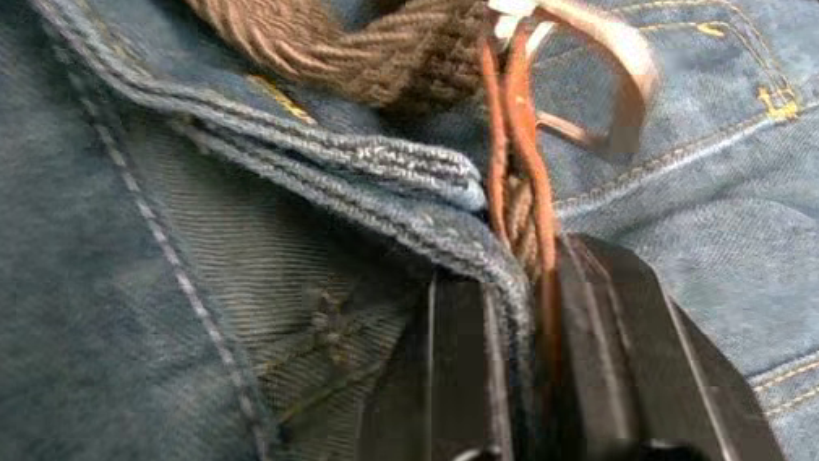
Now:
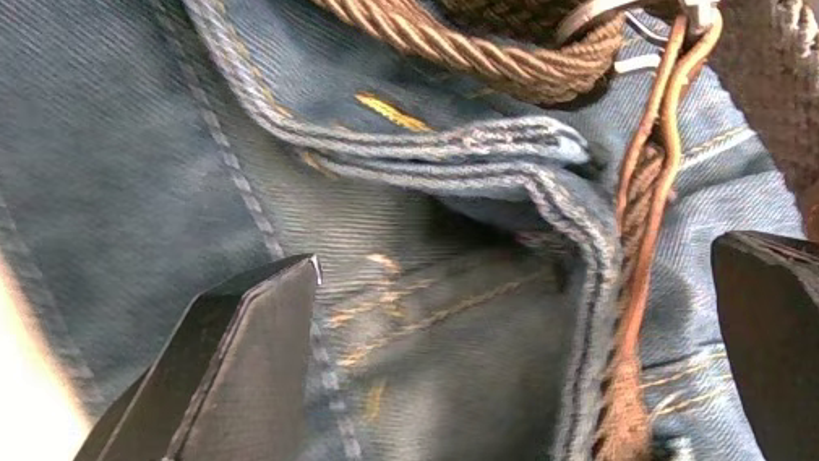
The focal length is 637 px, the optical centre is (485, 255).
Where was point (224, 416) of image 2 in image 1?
on the gripper
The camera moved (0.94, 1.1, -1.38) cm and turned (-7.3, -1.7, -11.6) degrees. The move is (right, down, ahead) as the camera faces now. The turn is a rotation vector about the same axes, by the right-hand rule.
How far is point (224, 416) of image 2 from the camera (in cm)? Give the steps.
Same point in image 1: it moves with the camera, so can't triangulate
Estimated depth ~ 6.6 cm
